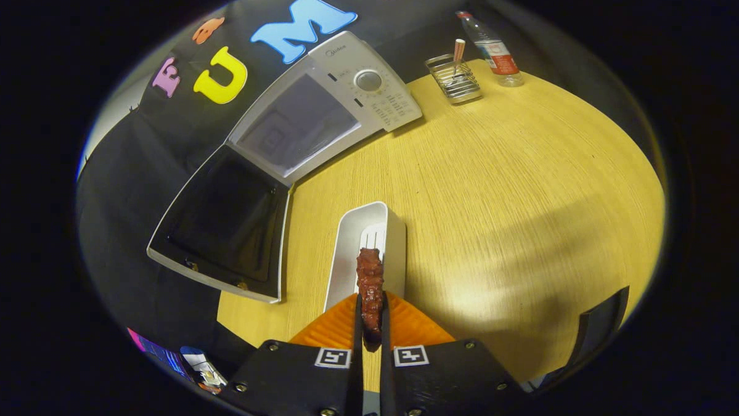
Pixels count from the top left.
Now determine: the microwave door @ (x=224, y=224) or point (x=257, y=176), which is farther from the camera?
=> Point (x=257, y=176)
